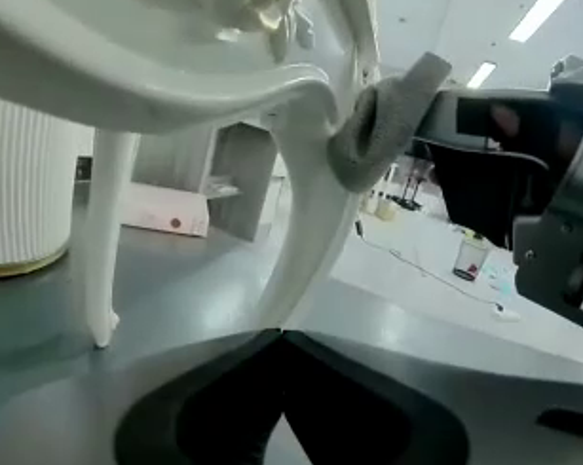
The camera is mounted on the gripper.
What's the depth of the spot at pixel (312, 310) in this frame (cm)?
It's roughly 59.1 cm from the lens.
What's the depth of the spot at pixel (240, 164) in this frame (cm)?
It's roughly 151.9 cm from the lens.
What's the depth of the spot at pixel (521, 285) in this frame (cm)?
It's roughly 13.3 cm from the lens.
